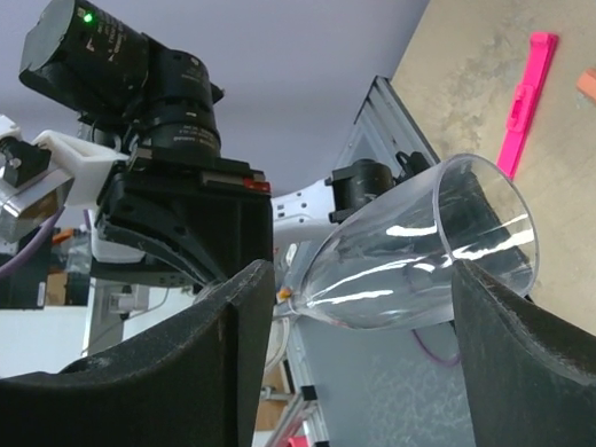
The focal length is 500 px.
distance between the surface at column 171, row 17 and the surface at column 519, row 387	28 inches
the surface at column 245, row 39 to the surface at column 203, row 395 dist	28 inches
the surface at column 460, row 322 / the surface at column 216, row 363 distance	3 inches
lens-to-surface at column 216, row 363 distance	4 inches
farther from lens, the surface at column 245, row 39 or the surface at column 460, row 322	the surface at column 245, row 39
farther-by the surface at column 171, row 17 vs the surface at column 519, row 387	24 inches
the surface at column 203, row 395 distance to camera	3 inches
